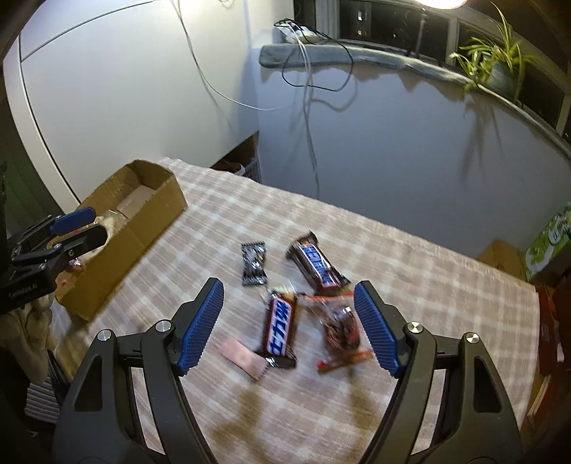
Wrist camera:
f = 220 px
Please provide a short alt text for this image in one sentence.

A gripper's view of small packaged items on a table beside an open box.

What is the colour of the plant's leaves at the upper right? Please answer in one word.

Green

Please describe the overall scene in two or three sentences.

Several small packaged items lie on a pale, patterned surface, with an open cardboard box to the left and a plain wall behind. Dark gripper fingers extend into the view from the bottom, and another dark device is visible at the left edge. A green plant stands on a ledge at the upper right.

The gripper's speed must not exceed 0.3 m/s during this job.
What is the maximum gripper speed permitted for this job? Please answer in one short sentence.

The maximum permitted gripper speed is 0.3 m/s.

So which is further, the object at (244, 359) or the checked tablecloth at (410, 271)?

checked tablecloth

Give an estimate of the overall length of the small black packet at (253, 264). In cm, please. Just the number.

5.2

